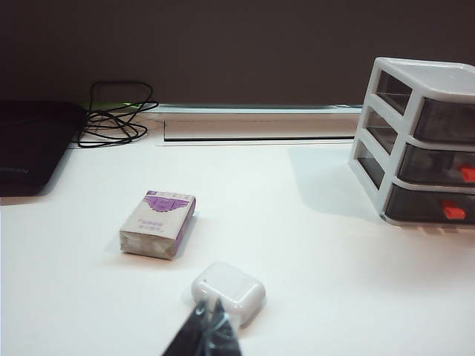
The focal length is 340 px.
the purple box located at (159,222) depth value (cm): 33.0
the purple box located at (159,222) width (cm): 5.8
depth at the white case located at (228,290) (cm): 27.1
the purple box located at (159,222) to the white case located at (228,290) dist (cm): 10.4
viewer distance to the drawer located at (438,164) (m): 0.364
